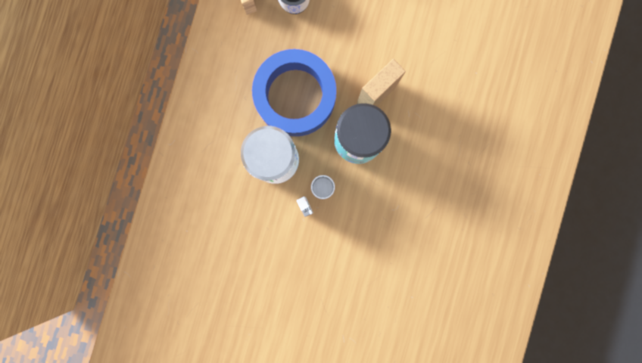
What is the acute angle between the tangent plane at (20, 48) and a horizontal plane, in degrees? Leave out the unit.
90
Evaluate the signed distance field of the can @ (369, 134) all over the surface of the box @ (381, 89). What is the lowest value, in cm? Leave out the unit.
0.5
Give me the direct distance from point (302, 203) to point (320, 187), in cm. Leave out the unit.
8.4
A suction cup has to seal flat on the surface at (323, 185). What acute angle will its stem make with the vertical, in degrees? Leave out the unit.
0
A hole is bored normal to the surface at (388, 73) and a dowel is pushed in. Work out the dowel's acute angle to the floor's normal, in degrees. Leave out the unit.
0
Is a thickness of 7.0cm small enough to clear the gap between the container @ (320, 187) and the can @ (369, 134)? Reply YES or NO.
NO
